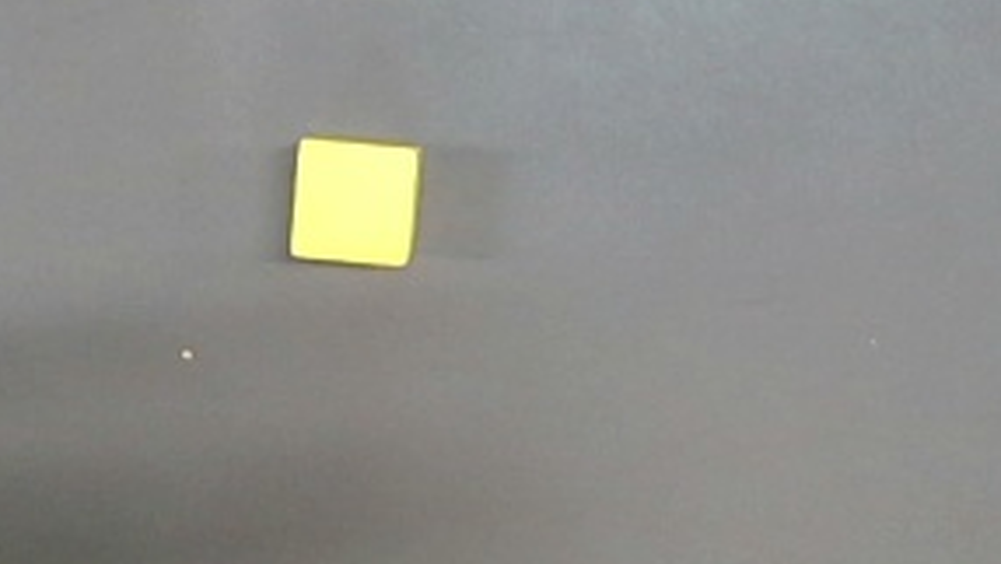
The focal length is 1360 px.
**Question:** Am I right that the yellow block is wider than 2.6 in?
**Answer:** no

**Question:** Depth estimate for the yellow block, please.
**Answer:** 21 in

